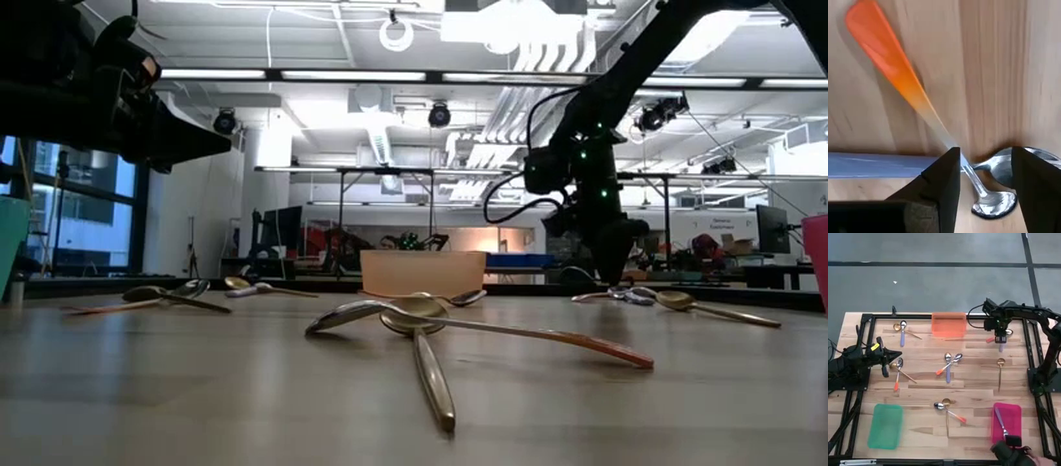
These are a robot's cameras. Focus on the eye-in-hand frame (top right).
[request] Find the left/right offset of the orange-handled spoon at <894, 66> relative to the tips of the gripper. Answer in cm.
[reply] 4.6 left
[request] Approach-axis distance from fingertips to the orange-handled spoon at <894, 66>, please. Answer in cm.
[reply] 1.1
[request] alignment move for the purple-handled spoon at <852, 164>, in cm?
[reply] 7.9 left, 1.3 down
